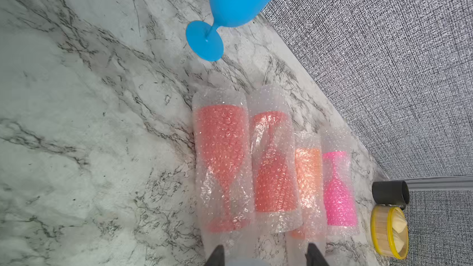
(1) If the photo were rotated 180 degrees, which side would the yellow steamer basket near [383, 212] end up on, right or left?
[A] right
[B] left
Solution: B
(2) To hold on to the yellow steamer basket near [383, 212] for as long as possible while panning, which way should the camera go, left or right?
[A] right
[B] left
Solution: A
